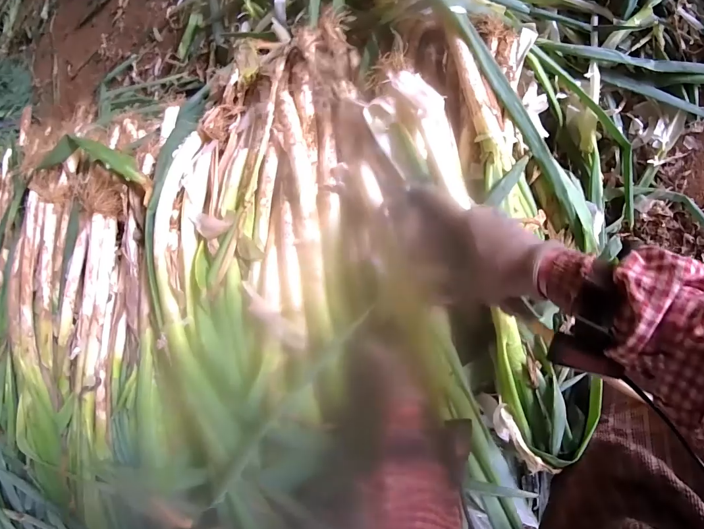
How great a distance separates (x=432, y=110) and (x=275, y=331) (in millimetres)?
320

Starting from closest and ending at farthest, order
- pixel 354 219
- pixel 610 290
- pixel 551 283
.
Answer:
pixel 610 290 → pixel 551 283 → pixel 354 219

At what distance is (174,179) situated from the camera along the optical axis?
20.48 inches

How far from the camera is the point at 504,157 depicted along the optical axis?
0.490m

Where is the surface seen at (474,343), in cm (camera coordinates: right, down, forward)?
(15.2, 9.8, 48.3)

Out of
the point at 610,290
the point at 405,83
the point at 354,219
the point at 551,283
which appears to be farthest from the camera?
the point at 354,219

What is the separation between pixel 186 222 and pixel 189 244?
0.100ft

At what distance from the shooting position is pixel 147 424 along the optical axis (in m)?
0.494

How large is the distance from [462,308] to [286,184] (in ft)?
0.892

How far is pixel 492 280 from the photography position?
330mm

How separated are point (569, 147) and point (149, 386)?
89.0 cm

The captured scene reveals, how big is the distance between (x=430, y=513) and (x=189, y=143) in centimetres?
53.5

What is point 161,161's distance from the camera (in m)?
0.519

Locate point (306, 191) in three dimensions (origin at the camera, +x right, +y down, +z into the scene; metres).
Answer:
(-0.057, -0.090, 0.493)

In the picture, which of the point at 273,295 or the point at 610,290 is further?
the point at 273,295

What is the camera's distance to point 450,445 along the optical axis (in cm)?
36.3

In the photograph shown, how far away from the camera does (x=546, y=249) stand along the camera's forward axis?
30.5 cm

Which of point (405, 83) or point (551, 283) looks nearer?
point (551, 283)

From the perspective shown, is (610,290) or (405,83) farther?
(405,83)

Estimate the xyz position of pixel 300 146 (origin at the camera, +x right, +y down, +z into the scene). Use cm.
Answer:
(-6.7, -14.7, 49.2)

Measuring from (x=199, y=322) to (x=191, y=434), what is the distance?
14.6cm

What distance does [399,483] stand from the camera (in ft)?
1.028

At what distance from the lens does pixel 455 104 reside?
542 millimetres
